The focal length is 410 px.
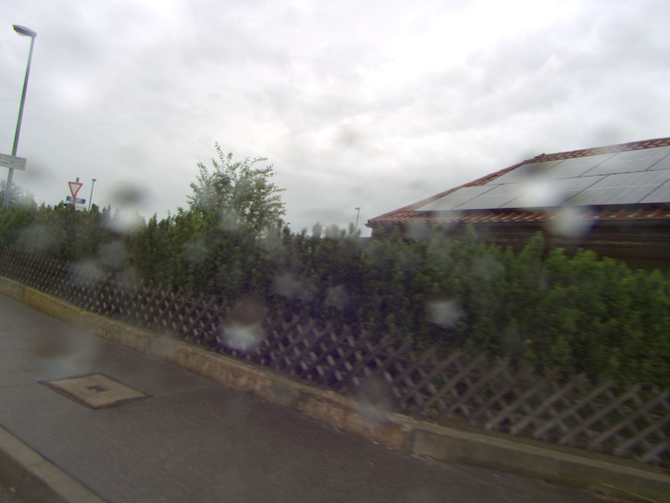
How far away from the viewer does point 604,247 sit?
597cm

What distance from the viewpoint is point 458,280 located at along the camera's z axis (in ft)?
12.4

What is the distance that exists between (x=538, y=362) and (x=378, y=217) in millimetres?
6535

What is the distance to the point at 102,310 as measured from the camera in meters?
6.08

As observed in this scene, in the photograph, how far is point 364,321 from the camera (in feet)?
13.3

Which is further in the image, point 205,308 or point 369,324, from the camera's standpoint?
point 205,308

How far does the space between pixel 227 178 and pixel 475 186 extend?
6.12m

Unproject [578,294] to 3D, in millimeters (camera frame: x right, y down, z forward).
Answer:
(2072, 351, 3593)

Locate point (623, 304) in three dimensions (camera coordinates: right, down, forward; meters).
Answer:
(2.45, 0.44, 3.60)

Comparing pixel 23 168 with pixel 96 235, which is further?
pixel 23 168

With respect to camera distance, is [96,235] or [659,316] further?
[96,235]

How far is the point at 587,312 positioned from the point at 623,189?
3.88 meters

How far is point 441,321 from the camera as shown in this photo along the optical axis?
3791 mm

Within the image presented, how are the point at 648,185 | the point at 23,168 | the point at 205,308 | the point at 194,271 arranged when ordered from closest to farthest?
the point at 205,308, the point at 194,271, the point at 648,185, the point at 23,168

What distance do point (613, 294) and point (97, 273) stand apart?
673cm

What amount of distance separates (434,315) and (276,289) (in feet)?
5.57

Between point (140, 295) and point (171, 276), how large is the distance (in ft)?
1.46

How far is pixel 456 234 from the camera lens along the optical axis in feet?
26.3

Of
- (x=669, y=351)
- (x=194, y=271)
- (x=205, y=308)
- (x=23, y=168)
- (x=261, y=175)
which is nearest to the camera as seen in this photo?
(x=669, y=351)

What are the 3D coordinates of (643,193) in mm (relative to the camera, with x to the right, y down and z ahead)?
(4475, -812, 6210)

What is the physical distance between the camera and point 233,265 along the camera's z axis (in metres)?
4.88

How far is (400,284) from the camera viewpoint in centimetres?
378

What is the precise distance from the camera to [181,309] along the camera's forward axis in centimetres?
485
